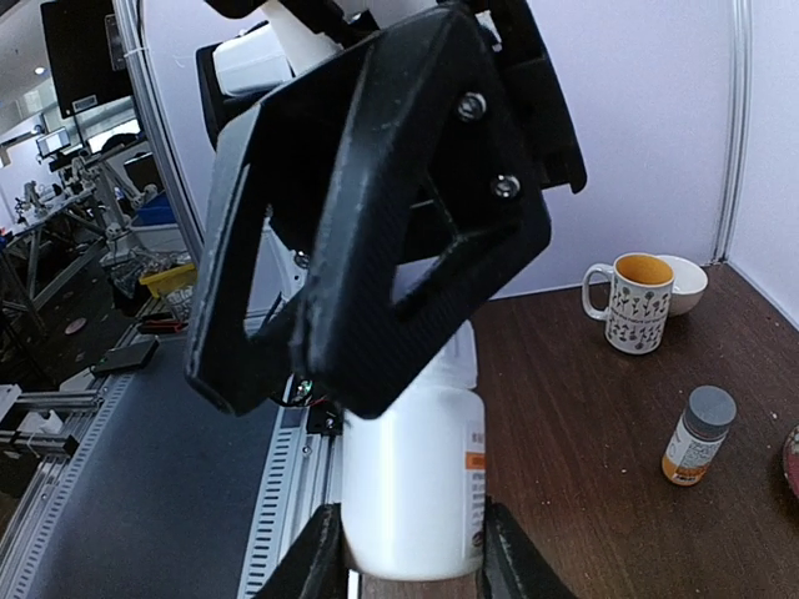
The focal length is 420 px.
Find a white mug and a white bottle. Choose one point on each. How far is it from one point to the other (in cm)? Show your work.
White mug: pixel (639, 337), depth ≈ 51.4 cm
White bottle: pixel (415, 461), depth ≈ 7.7 cm
Gap across the image ≈ 31.7 cm
Depth gap = 51.4 - 7.7 = 43.7 cm
Total distance = √(gap across the image² + depth gap²) = √(31.7² + 43.7²) = 54.0 cm
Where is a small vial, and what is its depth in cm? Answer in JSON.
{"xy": [708, 414], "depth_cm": 31.1}
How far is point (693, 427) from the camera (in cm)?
32.0
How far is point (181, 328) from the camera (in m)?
0.777
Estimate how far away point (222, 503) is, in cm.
43.6
